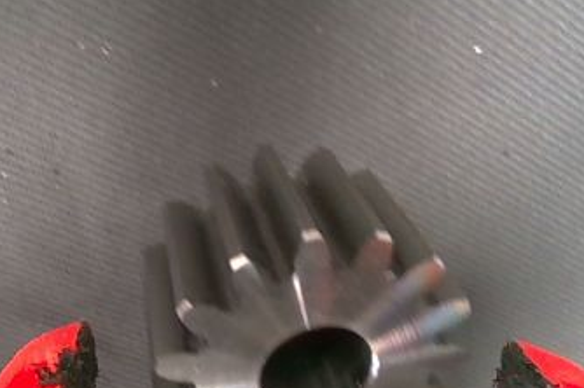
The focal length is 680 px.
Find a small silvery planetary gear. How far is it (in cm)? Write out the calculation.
Location: (303, 306)
Endpoints: (149, 326), (463, 296)
Size in the image = √((463 − 149)² + (326 − 296)²) = 315 px
Real size ≈ 3.9 cm
Distance = focal length × real size ÷ size in the image = 680 × 3.9 ÷ 315 = 8.4 cm
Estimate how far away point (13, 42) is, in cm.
8.4
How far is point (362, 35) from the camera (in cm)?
9.2
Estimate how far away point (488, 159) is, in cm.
10.5
